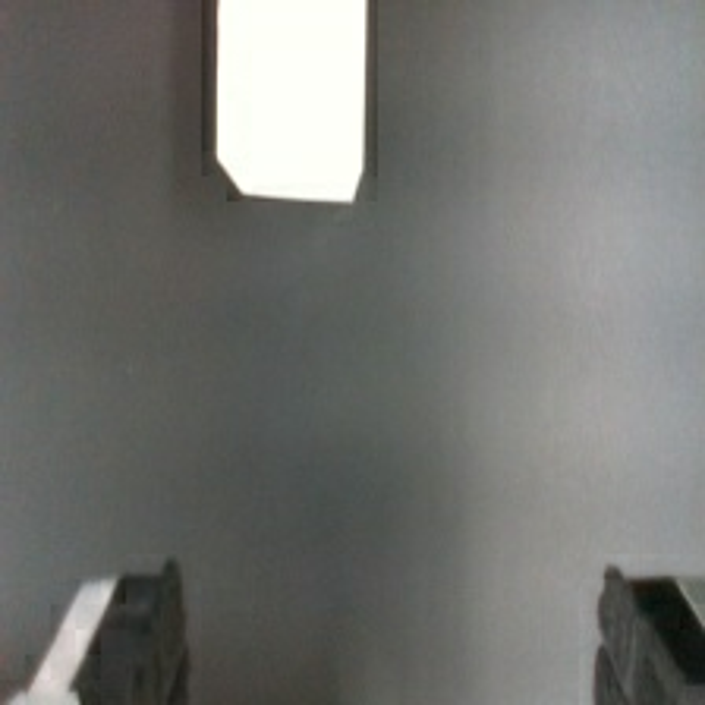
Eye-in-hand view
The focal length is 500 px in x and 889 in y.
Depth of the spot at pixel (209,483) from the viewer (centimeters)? 13.5 centimetres.
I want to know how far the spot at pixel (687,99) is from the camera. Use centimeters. Maybe 14.1 centimetres.
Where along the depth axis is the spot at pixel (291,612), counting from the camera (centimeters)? Around 13.8 centimetres.
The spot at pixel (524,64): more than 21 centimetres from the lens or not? No.
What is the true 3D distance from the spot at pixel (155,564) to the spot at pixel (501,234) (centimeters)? It comes to 10.7 centimetres.
